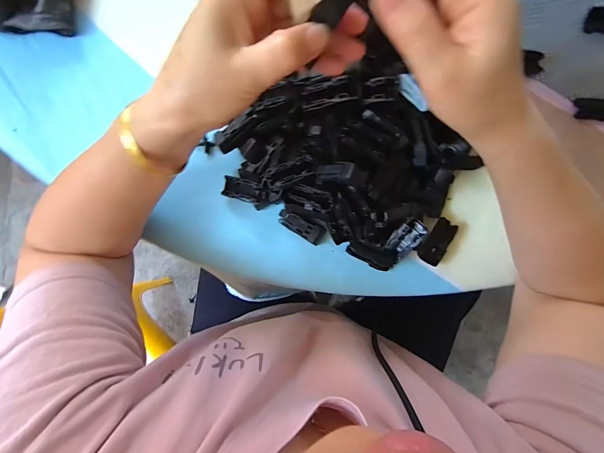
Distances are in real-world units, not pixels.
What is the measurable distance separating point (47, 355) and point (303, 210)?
216 millimetres

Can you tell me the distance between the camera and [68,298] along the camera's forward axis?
241 mm

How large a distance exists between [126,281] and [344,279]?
21.0cm

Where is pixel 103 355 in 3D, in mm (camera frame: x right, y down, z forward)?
(-129, 84, 216)

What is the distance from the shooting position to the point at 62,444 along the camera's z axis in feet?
0.55

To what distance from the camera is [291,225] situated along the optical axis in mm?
325

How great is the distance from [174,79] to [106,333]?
0.18 m

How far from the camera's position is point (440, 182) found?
29.9 cm

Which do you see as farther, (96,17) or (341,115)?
(96,17)

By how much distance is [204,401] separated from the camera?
21.5 cm

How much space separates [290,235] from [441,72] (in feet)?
0.68

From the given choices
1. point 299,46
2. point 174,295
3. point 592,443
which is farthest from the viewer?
point 174,295

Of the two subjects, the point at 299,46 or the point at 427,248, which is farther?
the point at 427,248

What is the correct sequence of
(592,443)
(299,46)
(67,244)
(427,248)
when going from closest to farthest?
(299,46)
(592,443)
(67,244)
(427,248)

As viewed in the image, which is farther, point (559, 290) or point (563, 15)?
point (563, 15)

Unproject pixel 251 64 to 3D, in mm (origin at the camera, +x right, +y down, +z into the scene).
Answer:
(-26, -84, 170)

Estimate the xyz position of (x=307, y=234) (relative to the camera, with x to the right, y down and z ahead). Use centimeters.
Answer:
(0.5, 0.8, 32.3)

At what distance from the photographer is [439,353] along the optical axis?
0.61 m

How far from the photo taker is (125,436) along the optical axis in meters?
0.18

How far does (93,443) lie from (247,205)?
222 millimetres

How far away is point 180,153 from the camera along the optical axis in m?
0.23

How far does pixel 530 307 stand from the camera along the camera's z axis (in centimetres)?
28.7

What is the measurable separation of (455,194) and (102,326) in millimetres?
328
